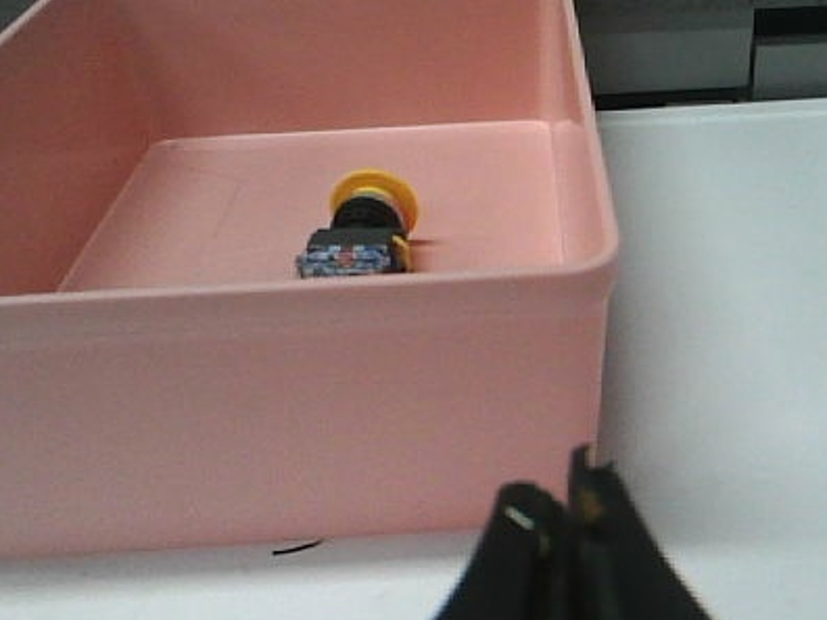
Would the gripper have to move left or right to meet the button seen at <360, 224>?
left
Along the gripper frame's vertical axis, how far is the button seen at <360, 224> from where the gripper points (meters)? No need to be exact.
down by 0.06 m
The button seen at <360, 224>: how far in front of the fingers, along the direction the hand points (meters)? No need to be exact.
approximately 0.31 m
